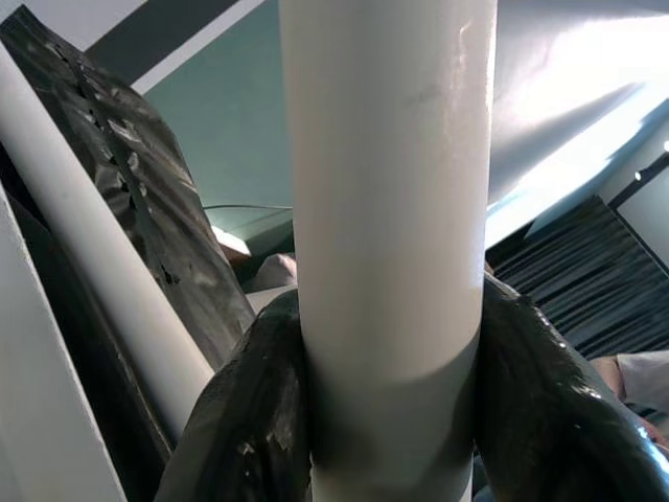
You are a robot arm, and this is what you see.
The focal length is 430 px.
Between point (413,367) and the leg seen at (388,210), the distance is 1.0 in.
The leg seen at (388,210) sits 2.4 in from the camera.
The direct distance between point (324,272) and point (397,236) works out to 0.5 in.
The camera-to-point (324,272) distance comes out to 2.6 in.
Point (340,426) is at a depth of 2.8 in.
